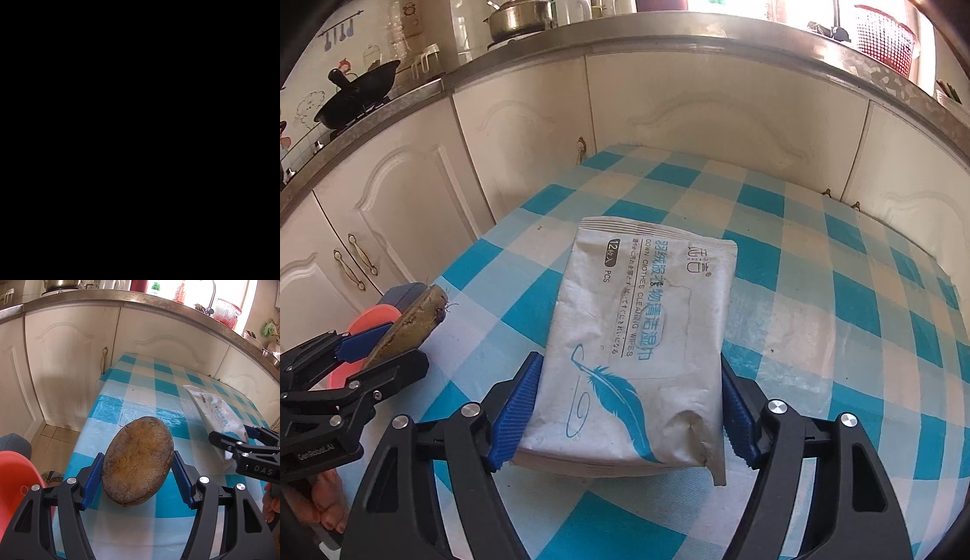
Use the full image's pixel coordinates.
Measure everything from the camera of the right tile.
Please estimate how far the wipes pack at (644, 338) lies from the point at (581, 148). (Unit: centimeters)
41 cm
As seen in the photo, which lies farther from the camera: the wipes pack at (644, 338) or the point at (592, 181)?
the point at (592, 181)
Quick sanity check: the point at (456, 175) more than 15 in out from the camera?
yes
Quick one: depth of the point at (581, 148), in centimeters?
43 cm
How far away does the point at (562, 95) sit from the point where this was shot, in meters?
0.37 m
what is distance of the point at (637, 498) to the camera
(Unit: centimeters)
10 cm
